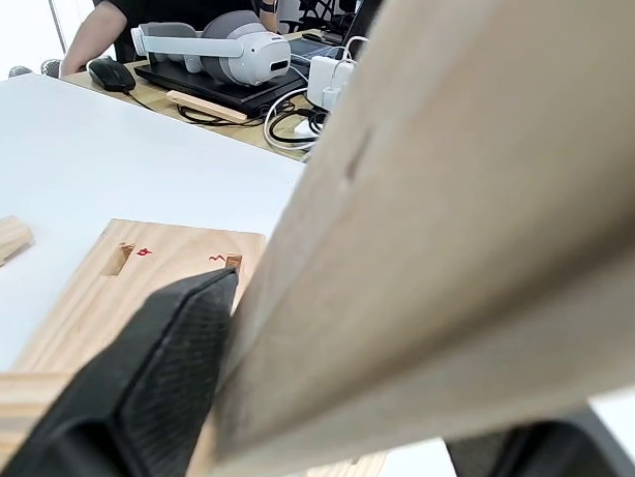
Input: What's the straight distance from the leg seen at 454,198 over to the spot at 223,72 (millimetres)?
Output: Looks like 622 millimetres.
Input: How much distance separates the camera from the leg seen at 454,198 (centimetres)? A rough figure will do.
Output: 4 centimetres.
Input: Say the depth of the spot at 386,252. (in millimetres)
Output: The depth is 49 millimetres.
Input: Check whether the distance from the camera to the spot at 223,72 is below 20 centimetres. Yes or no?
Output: no
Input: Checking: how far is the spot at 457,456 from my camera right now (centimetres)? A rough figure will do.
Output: I'd estimate 7 centimetres.
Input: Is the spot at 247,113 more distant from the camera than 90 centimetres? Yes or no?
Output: no
